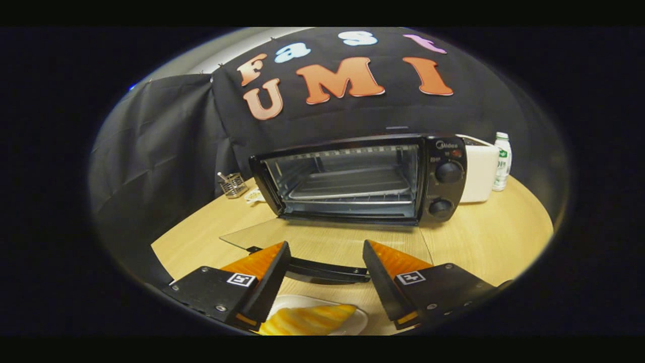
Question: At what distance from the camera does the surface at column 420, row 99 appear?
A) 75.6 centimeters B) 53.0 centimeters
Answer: B

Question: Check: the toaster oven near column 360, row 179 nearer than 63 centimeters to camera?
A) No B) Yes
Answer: B

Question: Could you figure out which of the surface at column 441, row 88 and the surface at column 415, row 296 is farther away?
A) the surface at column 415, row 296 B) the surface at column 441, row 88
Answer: B

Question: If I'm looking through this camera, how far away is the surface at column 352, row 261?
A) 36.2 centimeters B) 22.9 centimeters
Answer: B

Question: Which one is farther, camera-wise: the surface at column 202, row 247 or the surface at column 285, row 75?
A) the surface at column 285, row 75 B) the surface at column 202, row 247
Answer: A

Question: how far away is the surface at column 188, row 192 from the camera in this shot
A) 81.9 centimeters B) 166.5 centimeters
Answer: A

